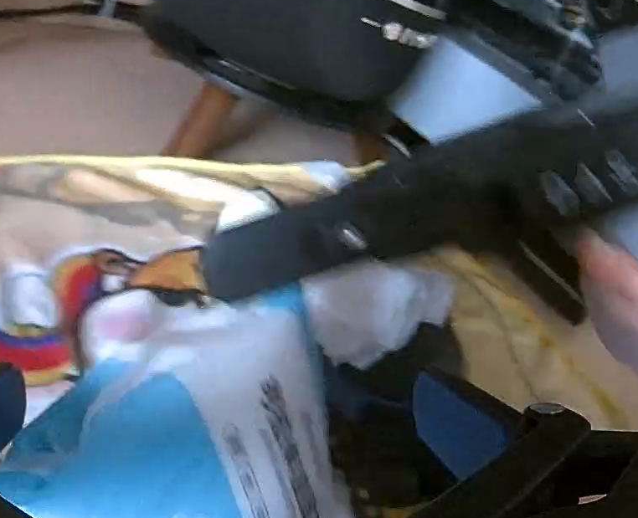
The real-world distance between point (435,20) and point (378,510) is approximately 28.6 centimeters.
The estimated depth of point (411,94) from the camera is 52.7 centimeters.
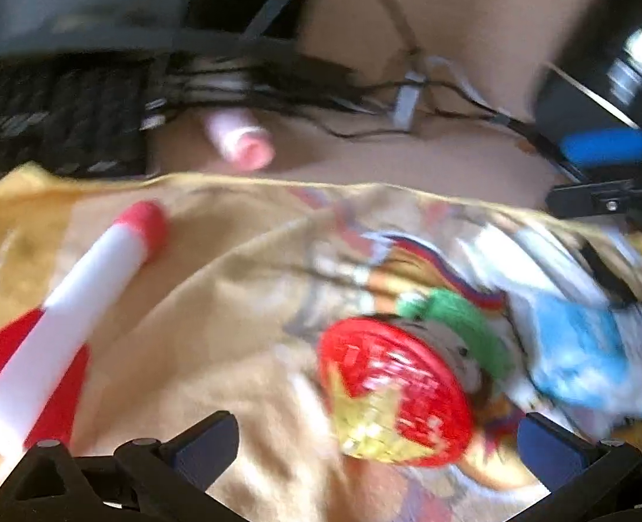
The real-world distance between point (345,476) and point (70,94) is approximately 32.5 centimeters.
The estimated depth of point (448,250) from the camera is 33.3 centimeters.
